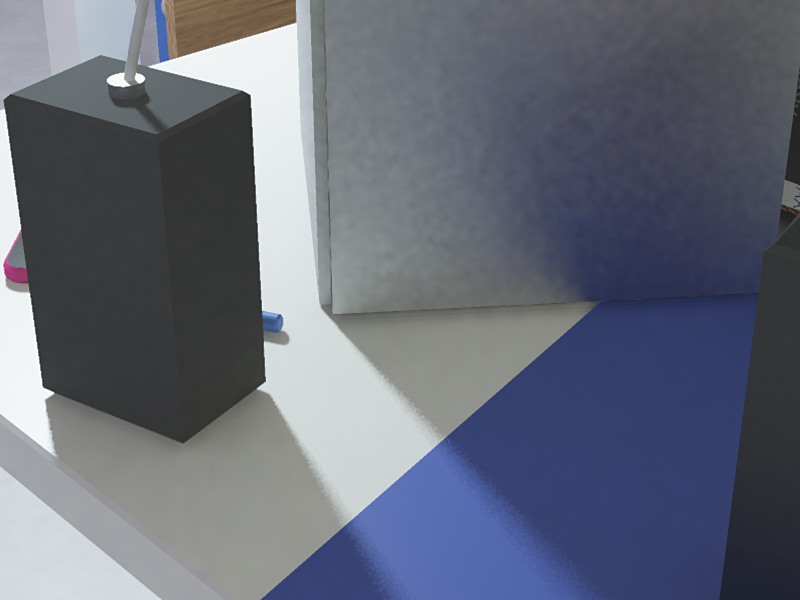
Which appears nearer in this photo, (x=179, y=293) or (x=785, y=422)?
(x=785, y=422)

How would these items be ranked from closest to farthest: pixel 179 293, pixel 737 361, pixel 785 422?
pixel 785 422
pixel 179 293
pixel 737 361

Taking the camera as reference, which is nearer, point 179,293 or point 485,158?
point 179,293

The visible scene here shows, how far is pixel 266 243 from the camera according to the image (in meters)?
0.752

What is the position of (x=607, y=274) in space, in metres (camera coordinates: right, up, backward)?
(0.092, 0.011, -0.687)

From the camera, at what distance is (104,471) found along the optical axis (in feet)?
1.926

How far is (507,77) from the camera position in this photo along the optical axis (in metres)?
0.637

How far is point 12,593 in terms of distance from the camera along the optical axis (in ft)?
5.456

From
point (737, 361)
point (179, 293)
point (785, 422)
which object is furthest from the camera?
point (737, 361)

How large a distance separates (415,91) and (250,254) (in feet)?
0.327

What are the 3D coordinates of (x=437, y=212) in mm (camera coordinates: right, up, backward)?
(16, 38, -664)

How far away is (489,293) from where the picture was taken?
686mm

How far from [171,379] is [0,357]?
0.368 feet

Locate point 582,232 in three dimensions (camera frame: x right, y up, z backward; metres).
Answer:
(0.080, 0.030, -0.676)

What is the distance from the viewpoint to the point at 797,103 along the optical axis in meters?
0.727

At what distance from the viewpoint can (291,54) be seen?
3.221 ft

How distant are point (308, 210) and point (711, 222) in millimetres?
212

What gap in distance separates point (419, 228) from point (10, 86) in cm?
244.2

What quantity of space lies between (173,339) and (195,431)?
46mm

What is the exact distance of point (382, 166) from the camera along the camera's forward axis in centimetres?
65.1

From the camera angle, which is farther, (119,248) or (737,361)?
(737,361)

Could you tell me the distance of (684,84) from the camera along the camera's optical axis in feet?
2.120

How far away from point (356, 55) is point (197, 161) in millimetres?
100
